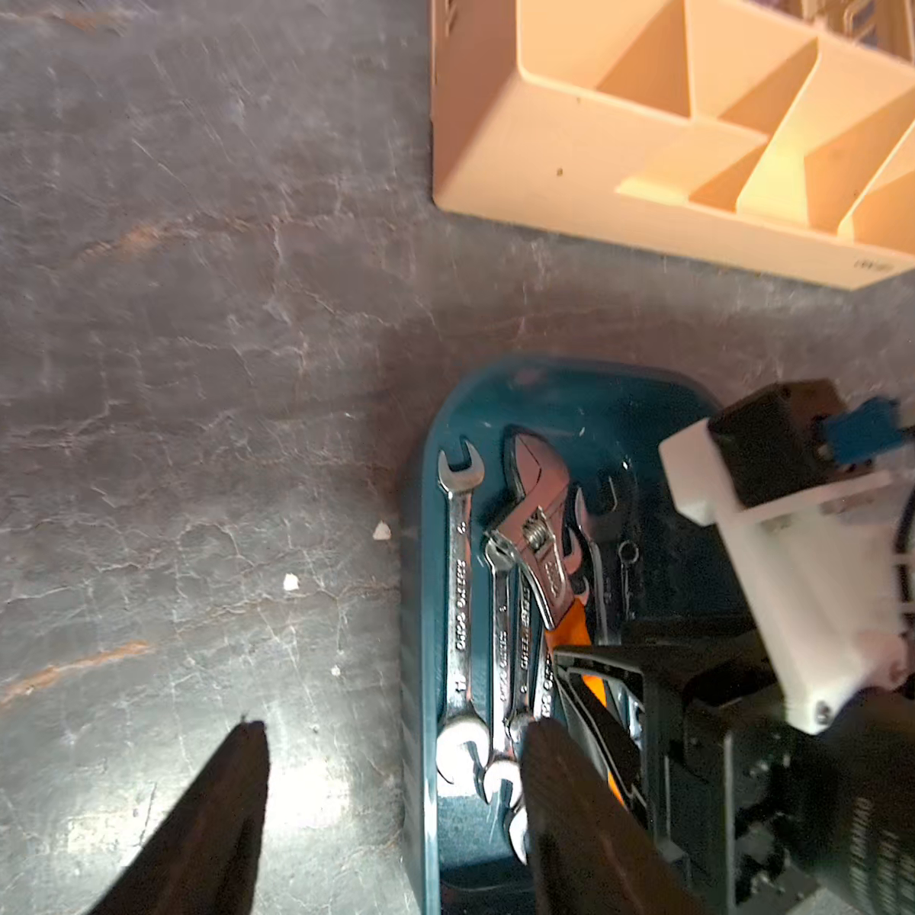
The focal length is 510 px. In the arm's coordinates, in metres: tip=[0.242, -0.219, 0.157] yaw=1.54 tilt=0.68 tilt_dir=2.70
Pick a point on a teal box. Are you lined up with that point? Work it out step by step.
Teal box: at (556, 388)
Spot straight below the gripper: (296, 617)
Error right in the image ≈ 0.111 m
Error up in the image ≈ 0.098 m
Image right, in the arm's axes = (cos(yaw), sin(yaw)) = (cos(1.54), sin(1.54)) = (0.031, 1.000)
Image up, in the arm's axes = (-sin(yaw), cos(yaw)) = (-1.000, 0.031)
Move = error right × image right + error up × image up = 0.111 × (0.031, 1.000) + 0.098 × (-1.000, 0.031) = (-0.095, 0.114) m
Goal = tip + move = (0.242, -0.219) + (-0.095, 0.114) = (0.147, -0.105) m
Length of the move = √((-0.095)² + 0.114²) = 0.148 m
Lined up (within 0.02 m)? 0.148 ≥ 0.02, so no
